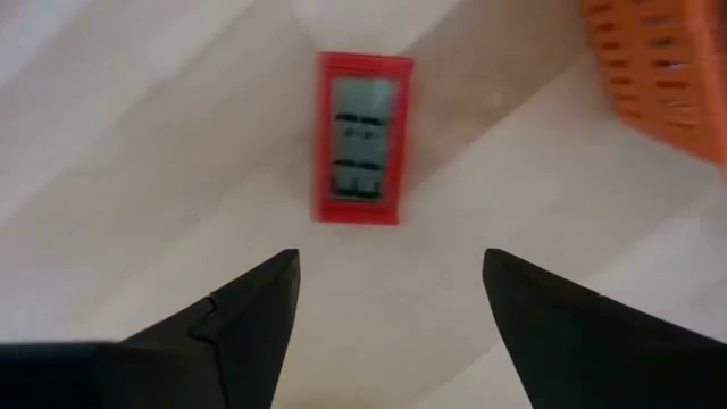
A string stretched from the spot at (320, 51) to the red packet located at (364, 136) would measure 0.04 m.
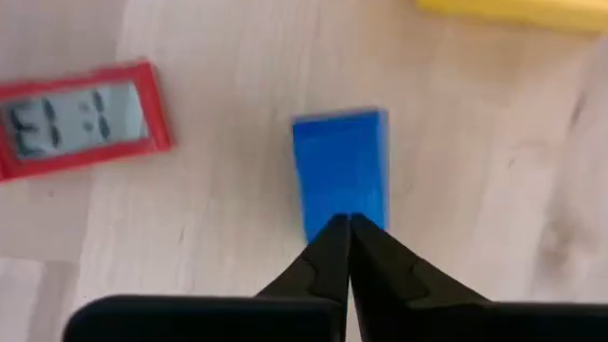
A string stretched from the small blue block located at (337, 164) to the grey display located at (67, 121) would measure 0.10 m.
